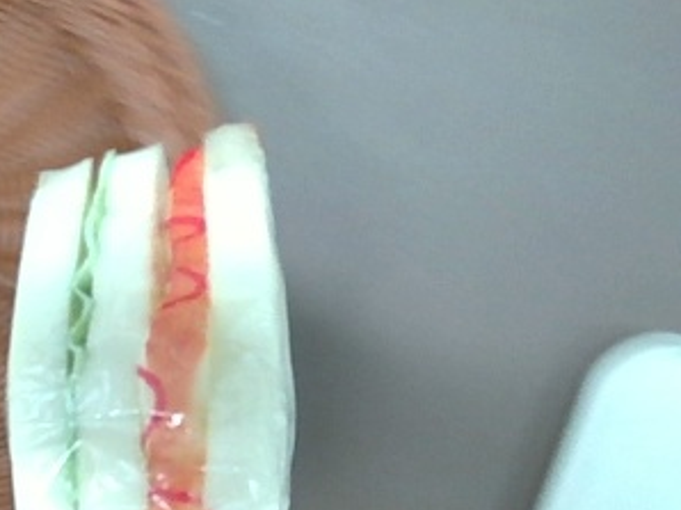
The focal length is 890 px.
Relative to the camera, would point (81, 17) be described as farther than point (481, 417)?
No

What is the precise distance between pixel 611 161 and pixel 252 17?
0.546ft

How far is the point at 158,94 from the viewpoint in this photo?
34.3cm

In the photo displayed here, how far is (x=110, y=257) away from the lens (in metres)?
0.146

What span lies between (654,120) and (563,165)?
0.136 feet

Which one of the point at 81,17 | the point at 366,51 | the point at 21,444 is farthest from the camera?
the point at 366,51

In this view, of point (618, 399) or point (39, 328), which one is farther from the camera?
point (618, 399)

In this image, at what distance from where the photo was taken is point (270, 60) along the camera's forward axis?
1.298 feet

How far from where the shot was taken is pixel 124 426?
13.2cm

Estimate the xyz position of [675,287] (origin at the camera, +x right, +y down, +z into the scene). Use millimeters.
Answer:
(146, 16, 416)

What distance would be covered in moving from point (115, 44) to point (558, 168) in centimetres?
19.6

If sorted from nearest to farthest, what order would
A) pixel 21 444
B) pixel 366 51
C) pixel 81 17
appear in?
1. pixel 21 444
2. pixel 81 17
3. pixel 366 51

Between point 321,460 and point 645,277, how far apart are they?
0.166m

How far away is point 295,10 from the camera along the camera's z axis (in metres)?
0.395

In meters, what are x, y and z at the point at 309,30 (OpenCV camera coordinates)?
(-0.015, -0.095, 0.396)

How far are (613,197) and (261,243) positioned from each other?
0.293 meters

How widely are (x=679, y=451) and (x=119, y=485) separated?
0.352m

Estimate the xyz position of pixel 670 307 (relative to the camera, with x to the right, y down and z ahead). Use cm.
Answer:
(14.5, 2.5, 41.7)

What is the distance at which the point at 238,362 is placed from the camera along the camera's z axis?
0.138 metres

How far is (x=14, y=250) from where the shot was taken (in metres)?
0.382

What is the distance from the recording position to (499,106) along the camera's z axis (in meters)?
0.404

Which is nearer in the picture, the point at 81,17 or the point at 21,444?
the point at 21,444

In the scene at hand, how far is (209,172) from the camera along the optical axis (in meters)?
0.157
